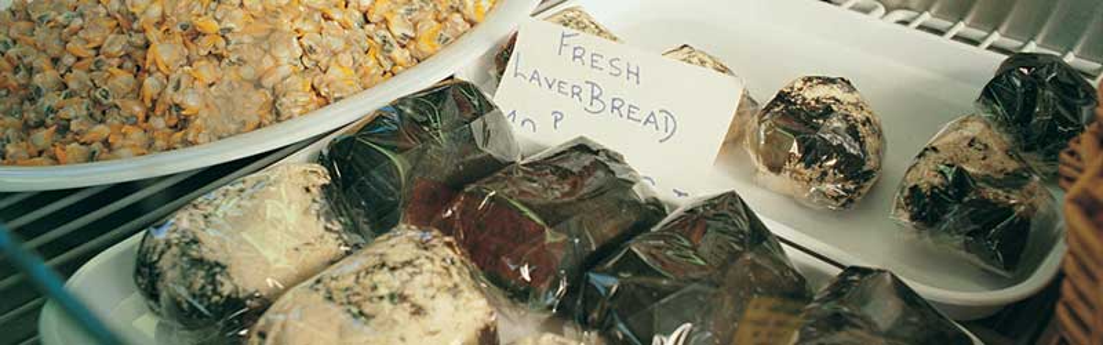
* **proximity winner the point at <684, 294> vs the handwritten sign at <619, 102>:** The point at <684, 294>.
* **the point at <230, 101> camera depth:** 54.8 cm.
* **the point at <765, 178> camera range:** 54.8 cm.
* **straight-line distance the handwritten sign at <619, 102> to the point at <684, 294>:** 15.3 cm.
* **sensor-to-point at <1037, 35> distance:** 62.4 cm.
